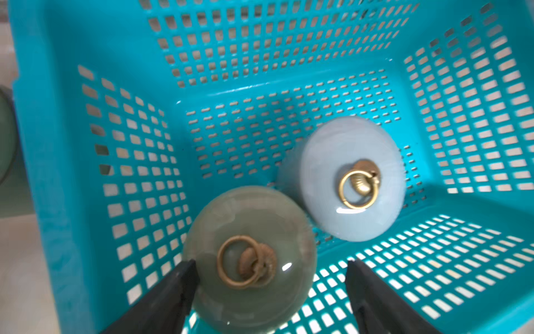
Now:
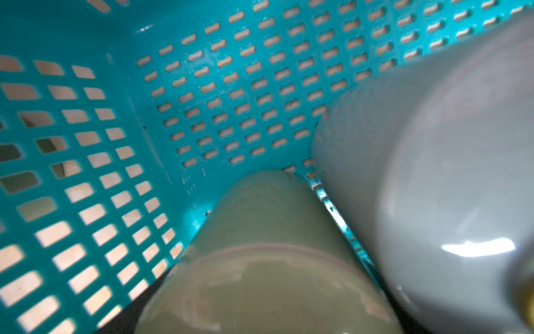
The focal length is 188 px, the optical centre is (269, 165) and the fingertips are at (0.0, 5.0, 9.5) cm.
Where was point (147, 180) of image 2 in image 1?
[181, 180]
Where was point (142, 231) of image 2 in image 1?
[167, 211]
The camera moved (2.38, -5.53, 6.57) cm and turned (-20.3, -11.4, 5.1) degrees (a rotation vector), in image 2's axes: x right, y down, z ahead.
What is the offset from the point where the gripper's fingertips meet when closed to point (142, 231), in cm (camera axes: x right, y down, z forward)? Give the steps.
Match in image 1: (167, 211)
Lens distortion: small
Without the rotation = (167, 211) rotated by (20.3, 11.4, -5.1) degrees = (215, 149)
Disparity in y = 149 - 231 = -82 px
Pixels from centre = 149 - 165 = -16 px
Depth = (focal length × move down - pixels from centre × move ahead) / disparity = (188 × (-5.53) - (-16) × 6.57) / (-82) = (-1039.64 - (-105.12)) / (-82) = -934.52 / (-82) = 11.4 cm
Right of the camera ≈ -7.7 cm
Down from the camera ≈ 3.8 cm
From the fingertips = (right, down, depth) - fingertips = (-7.7, 3.8, 11.4) - (0.0, 5.0, 9.5) = (-7.7, -1.2, 1.9) cm
Is that point where the fingertips would close? no
